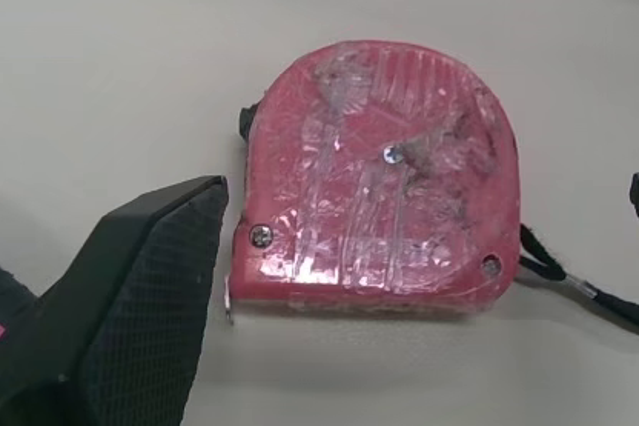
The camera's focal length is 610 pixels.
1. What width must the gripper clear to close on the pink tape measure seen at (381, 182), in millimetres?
53
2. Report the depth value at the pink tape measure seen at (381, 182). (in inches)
4.6
